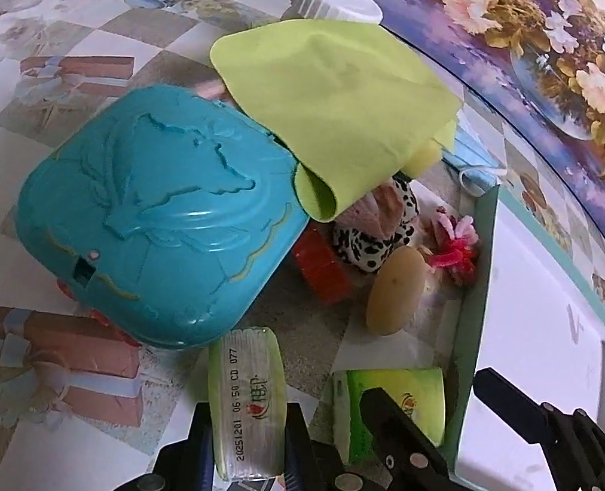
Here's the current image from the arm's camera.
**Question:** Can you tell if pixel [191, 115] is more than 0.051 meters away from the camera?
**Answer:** Yes

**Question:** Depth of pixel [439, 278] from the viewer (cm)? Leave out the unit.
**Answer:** 24.5

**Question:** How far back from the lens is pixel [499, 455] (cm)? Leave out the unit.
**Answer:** 20.9

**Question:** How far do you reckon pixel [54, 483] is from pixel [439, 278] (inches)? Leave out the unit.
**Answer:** 10.3

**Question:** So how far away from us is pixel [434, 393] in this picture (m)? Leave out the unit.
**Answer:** 0.180

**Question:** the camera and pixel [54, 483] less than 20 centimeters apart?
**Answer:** Yes

